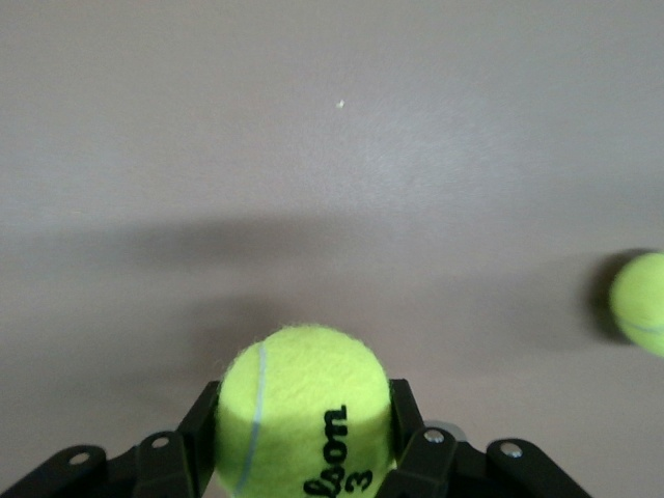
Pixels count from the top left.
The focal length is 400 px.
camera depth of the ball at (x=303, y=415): 11.5 centimeters
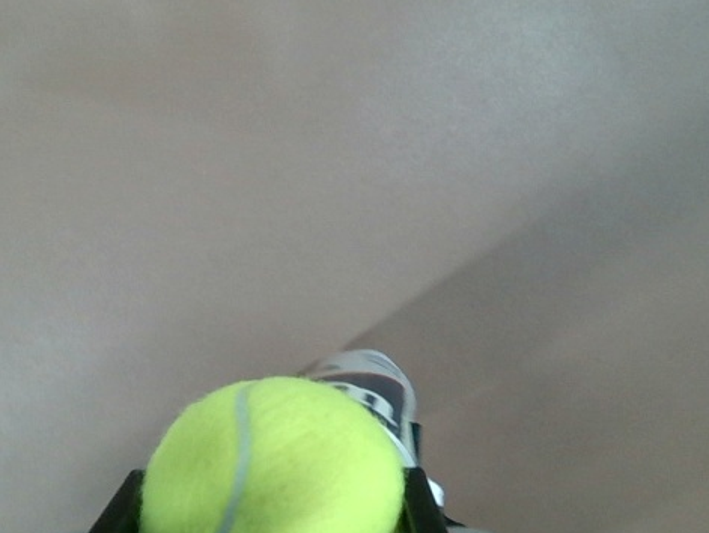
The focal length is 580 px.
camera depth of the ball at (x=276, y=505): 11.6 centimeters
